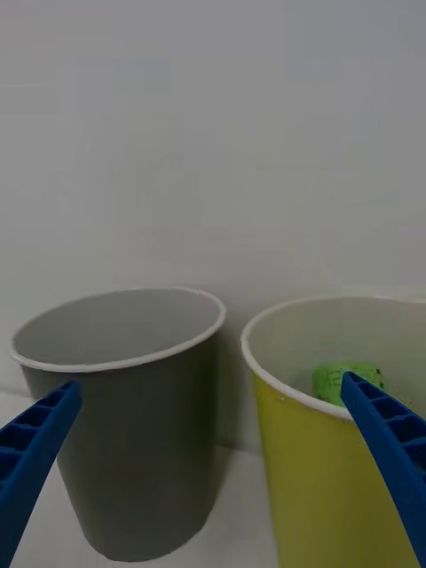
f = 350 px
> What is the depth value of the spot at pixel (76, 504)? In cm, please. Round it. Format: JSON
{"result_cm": 34}
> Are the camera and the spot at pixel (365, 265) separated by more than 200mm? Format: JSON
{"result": true}
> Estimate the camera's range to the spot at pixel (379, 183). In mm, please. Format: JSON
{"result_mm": 314}
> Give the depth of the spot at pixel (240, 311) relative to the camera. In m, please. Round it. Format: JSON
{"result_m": 0.40}
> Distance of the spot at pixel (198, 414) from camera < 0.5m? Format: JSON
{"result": true}
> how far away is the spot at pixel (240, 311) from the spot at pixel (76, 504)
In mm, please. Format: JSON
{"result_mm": 260}
